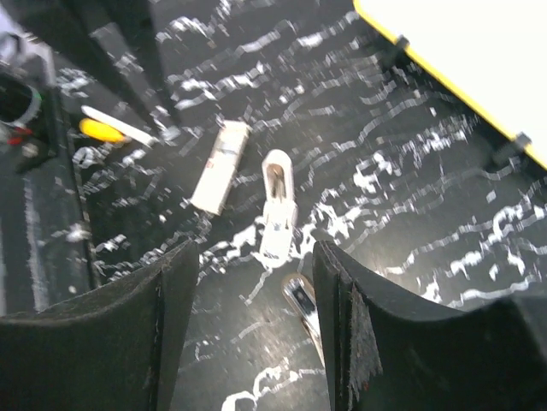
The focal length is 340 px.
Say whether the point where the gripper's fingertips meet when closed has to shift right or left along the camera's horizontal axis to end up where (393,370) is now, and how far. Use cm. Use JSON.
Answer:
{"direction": "right", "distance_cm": 3.0}

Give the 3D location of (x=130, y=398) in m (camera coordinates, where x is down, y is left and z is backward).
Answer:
(0.043, 0.033, -0.076)

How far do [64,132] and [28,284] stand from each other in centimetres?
20.8

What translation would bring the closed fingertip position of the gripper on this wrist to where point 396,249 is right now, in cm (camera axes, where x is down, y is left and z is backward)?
(2.2, -12.3, -16.7)

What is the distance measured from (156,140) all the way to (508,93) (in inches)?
14.81

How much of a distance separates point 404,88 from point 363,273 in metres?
0.32

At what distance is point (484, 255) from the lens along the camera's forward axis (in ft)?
0.97

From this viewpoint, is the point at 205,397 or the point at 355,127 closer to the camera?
the point at 205,397

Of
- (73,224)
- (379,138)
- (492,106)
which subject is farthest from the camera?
(73,224)

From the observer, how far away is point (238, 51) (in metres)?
0.43

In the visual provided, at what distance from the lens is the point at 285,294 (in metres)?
0.33

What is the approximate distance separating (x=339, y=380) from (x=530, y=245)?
0.28 m

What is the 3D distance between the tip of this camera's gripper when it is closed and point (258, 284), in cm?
19.9

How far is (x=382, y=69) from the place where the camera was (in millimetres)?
371

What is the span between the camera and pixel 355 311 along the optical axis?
3.27 inches

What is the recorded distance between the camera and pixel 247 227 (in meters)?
0.36

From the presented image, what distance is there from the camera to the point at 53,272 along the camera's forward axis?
40.6 cm

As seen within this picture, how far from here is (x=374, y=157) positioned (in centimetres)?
34.6

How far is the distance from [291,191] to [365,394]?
0.25 meters

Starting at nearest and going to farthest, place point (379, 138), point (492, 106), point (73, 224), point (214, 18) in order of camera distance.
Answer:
point (492, 106) < point (379, 138) < point (73, 224) < point (214, 18)

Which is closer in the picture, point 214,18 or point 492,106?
point 492,106

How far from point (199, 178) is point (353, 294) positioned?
1.074 ft

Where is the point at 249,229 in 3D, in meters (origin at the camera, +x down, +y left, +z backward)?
(0.022, 0.026, -0.357)

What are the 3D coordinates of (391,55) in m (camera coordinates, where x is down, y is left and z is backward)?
(-0.155, -0.119, -0.338)

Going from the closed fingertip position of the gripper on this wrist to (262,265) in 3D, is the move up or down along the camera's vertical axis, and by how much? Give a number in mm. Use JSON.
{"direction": "down", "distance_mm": 41}

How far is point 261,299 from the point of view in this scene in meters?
0.33

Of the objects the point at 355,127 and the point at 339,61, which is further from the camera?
the point at 339,61
